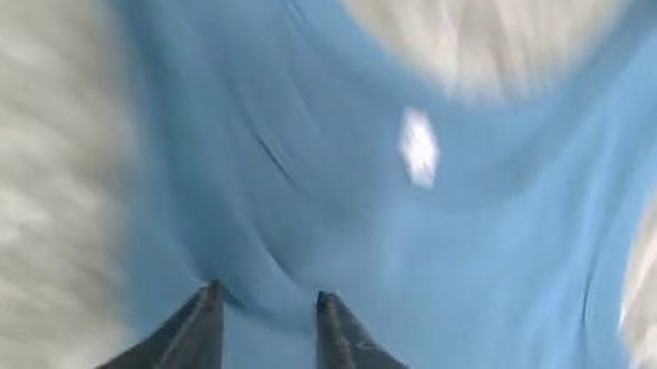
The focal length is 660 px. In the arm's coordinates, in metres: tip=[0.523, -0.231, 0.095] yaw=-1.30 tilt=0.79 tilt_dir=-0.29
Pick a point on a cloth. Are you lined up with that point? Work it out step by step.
Cloth: pixel (309, 164)
Where the gripper would land if it went straight down: (168, 231)
Offset right in the image ≈ 0.051 m
Offset up in the image ≈ 0.020 m
Image right, in the arm's axes = (cos(yaw), sin(yaw)) = (cos(-1.30), sin(-1.30)) = (0.267, -0.964)
Image up, in the arm's axes = (-sin(yaw), cos(yaw)) = (0.964, 0.267)
Move = offset right × image right + offset up × image up = 0.051 × (0.267, -0.964) + 0.020 × (0.964, 0.267) = (0.033, -0.044) m
New position = tip + move = (0.523, -0.231) + (0.033, -0.044) = (0.556, -0.275) m
Length of the move = √(0.033² + (-0.044)²) = 0.055 m
Lined up (within 0.02 m)? 0.055 ≥ 0.02, so no
